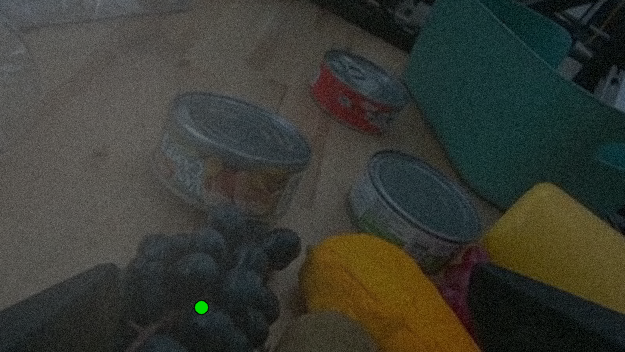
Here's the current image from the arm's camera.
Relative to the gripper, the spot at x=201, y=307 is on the left.
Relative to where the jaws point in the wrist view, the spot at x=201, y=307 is 2 inches down.
